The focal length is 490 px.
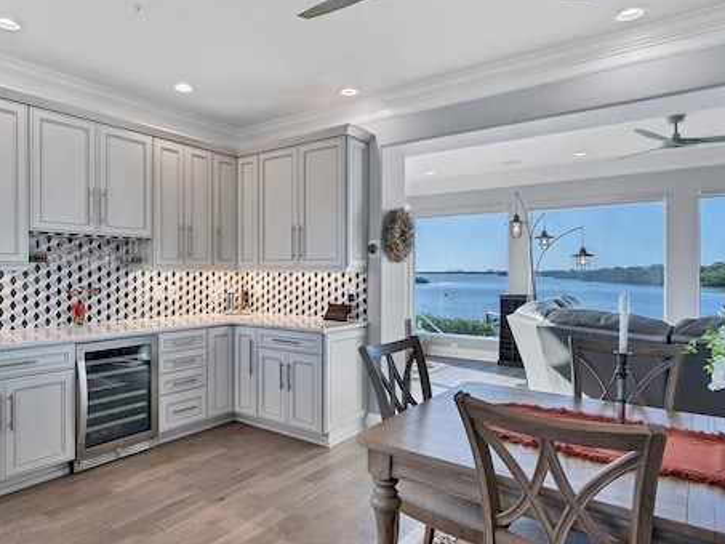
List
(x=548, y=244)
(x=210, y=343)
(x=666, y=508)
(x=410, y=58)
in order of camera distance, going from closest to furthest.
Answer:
(x=666, y=508) → (x=410, y=58) → (x=210, y=343) → (x=548, y=244)

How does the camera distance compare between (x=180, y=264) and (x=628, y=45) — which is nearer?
(x=628, y=45)

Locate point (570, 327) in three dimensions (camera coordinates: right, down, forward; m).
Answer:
(1.68, 0.45, 4.14)

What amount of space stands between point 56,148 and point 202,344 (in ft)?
6.06

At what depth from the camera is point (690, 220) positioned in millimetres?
6508

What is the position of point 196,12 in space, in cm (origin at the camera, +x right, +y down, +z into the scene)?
(-97, -151, 280)

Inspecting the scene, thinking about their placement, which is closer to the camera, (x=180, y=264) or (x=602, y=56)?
(x=602, y=56)

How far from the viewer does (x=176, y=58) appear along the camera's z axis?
11.1 feet

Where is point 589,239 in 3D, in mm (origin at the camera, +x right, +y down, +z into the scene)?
(3276, -477, 7402)

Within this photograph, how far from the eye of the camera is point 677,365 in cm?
231

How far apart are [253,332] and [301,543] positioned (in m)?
2.01

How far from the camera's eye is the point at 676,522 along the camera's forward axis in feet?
4.04

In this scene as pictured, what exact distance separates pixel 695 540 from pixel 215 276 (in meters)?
4.46

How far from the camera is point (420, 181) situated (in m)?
8.10

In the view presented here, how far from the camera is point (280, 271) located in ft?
15.3

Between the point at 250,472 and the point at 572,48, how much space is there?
11.7ft

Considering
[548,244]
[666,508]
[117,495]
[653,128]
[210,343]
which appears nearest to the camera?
[666,508]

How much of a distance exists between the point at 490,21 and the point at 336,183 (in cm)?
164

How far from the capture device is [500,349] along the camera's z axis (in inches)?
295

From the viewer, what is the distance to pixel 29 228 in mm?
3260

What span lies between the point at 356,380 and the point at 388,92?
2.43m

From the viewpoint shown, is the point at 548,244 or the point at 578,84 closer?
the point at 578,84

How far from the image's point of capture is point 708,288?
6491 mm
